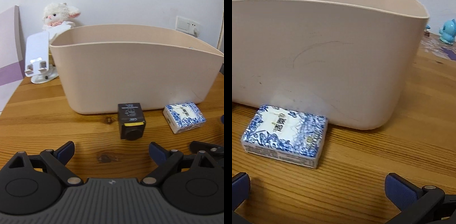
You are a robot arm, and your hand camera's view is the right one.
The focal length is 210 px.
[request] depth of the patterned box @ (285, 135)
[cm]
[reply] About 16.7 cm
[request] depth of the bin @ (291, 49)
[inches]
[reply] About 5.7 in
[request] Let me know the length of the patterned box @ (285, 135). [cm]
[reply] About 6.6 cm
